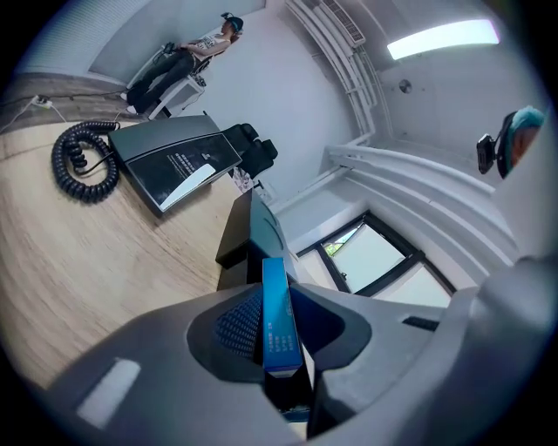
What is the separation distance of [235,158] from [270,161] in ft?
6.963

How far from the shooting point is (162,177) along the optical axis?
0.125m

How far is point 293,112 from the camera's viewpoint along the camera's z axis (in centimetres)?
184.0

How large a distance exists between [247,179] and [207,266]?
6.212ft

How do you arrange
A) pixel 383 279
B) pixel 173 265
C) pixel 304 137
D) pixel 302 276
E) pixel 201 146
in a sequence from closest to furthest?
pixel 173 265 < pixel 201 146 < pixel 302 276 < pixel 383 279 < pixel 304 137

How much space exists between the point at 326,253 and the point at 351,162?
1.399 m

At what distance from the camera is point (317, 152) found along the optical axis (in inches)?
89.26

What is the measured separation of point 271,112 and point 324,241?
219.4cm

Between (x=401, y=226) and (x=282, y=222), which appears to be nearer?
(x=401, y=226)

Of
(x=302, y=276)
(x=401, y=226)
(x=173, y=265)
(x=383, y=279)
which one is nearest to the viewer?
(x=173, y=265)

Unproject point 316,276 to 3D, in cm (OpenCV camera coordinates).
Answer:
(48.8, 71.6, 156.8)

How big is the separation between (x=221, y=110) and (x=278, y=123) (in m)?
0.939

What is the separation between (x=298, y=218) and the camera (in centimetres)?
210.3

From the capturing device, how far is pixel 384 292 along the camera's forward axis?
1019 mm

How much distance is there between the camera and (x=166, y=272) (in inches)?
4.37

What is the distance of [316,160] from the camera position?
7.703 ft

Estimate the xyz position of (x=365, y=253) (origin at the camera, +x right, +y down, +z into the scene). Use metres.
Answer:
(1.174, 0.440, 1.563)

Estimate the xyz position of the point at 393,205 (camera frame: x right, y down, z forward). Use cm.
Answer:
(135.3, -18.1, 125.8)

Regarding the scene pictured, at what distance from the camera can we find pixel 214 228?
0.232 metres

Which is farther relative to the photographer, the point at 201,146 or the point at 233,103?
the point at 233,103

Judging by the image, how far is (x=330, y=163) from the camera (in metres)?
2.418

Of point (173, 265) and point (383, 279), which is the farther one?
point (383, 279)

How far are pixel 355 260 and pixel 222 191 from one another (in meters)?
1.852
